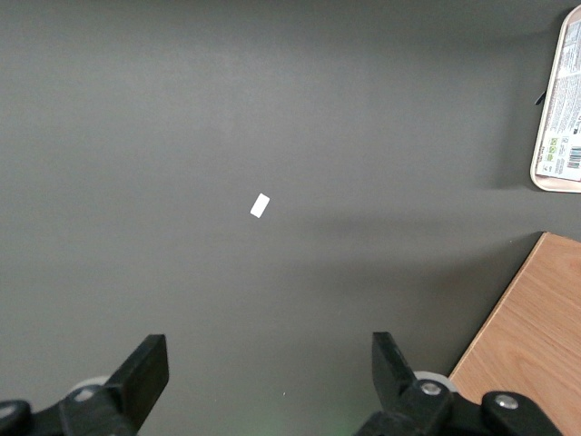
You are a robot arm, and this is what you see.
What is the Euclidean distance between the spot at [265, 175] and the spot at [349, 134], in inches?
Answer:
About 5.7 in
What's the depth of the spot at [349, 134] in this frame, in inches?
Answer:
About 21.2 in
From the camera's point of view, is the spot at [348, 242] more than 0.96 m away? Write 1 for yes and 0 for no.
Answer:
0
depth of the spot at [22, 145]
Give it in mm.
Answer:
About 542 mm
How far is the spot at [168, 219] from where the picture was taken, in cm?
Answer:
About 57.4 cm
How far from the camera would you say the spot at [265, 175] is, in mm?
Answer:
About 557 mm
